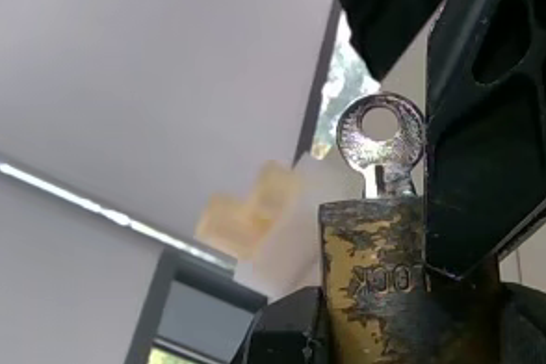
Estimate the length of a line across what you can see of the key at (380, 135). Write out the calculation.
Physical size ≈ 1.4 cm
Endpoints: (380, 91), (380, 195)
Size in the image = 195 - 91 = 104 px
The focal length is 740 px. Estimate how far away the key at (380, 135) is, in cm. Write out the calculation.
Distance = focal length * physical size / size in the image = 740 * 1.4 / 104 = 10.0 cm
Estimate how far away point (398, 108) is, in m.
0.101
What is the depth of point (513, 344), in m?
0.090
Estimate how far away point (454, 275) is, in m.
0.094
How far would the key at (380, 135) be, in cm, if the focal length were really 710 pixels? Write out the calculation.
Distance = focal length * physical size / size in the image = 710 * 1.4 / 104 = 9.6 cm
